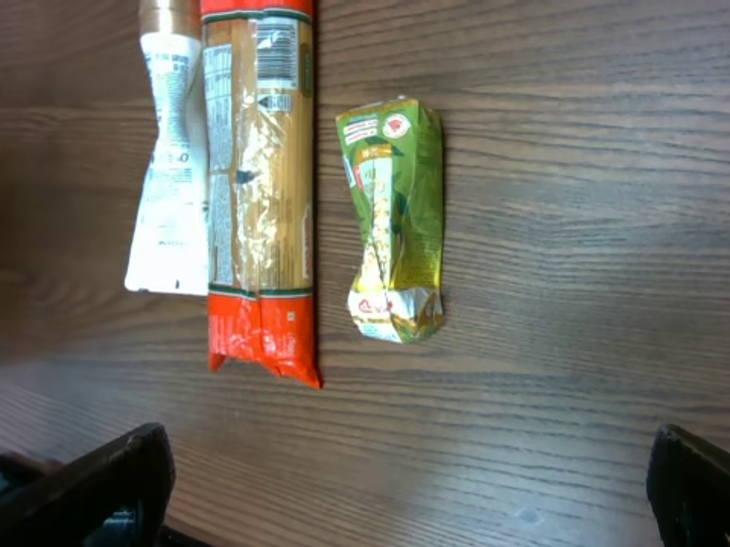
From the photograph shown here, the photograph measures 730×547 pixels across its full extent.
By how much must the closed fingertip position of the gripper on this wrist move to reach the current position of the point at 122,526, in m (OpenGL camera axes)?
(-0.049, -0.008, 0.009)

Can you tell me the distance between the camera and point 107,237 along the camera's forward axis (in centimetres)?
45.9

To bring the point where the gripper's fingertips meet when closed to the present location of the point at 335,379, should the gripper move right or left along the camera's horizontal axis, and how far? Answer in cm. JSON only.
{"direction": "left", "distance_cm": 2.8}

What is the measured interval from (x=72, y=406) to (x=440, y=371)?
388mm

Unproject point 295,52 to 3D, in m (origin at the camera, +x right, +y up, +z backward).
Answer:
(-0.044, 0.143, -0.321)

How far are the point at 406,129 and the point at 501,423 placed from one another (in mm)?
185

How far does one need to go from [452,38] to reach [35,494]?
30.1 cm

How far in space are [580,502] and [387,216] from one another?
0.20 meters

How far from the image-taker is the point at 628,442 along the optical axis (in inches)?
10.43

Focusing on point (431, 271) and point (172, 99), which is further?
point (172, 99)

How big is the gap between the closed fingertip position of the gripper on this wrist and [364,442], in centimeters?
26.8

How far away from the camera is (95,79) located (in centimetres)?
45.0

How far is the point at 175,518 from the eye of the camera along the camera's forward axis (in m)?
0.45

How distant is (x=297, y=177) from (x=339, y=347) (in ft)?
0.40

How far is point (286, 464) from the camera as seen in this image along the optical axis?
383mm

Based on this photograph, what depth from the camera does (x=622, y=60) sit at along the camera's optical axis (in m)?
0.25

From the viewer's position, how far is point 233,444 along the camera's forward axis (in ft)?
1.34

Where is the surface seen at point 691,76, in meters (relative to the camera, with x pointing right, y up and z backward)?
(0.168, 0.101, -0.237)

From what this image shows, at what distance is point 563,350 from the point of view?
0.914ft

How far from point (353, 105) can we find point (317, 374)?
0.616 feet

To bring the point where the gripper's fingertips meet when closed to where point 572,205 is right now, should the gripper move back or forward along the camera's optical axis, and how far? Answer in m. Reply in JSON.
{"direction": "forward", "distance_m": 0.175}

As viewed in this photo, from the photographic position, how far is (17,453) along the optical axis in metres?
0.56

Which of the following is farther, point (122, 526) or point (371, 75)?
point (371, 75)

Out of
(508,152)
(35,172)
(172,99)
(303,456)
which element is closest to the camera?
(508,152)

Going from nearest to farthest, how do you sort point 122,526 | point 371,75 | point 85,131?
point 122,526, point 371,75, point 85,131

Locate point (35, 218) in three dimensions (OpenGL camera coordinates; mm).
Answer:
(-320, 54, -507)
